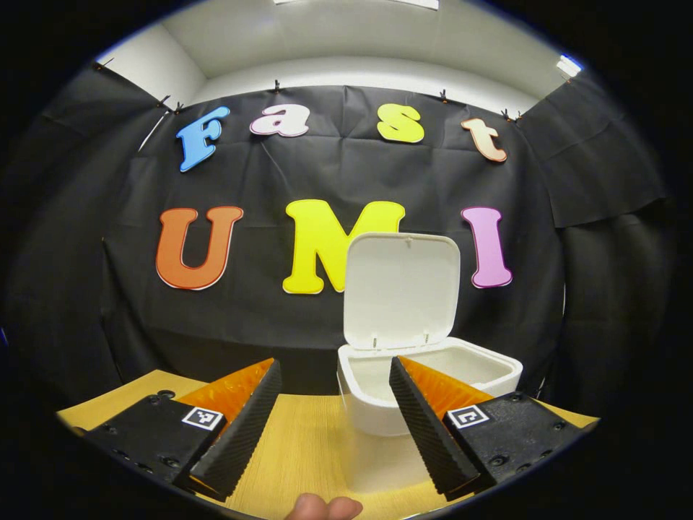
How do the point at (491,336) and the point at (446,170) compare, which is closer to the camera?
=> the point at (491,336)
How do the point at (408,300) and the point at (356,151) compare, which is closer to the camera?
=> the point at (408,300)
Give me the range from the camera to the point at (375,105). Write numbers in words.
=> sixty-eight centimetres
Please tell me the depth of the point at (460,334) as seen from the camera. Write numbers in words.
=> sixty-four centimetres
